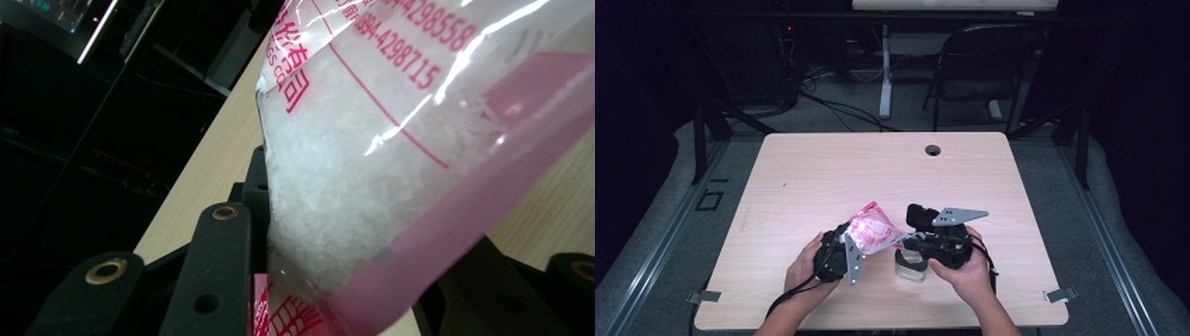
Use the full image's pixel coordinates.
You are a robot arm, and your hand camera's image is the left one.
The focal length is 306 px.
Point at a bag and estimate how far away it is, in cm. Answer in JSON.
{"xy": [393, 140], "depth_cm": 6.1}
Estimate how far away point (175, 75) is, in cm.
154.4
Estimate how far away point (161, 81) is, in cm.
153.2
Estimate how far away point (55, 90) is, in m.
1.371
